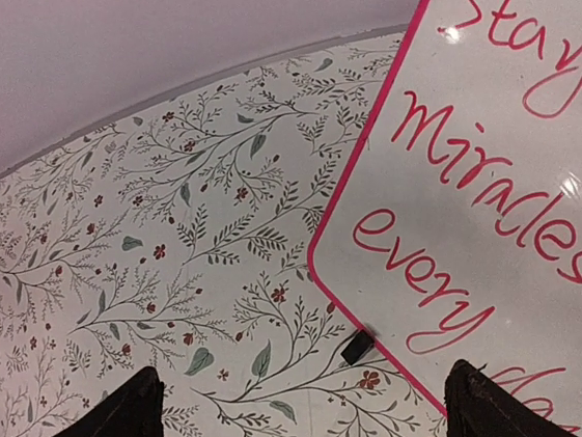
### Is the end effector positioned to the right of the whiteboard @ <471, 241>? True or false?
false

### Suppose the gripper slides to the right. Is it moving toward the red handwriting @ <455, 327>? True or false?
true

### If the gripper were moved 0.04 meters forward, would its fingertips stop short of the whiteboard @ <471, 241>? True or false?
true

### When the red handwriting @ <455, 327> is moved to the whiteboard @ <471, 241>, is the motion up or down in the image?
up

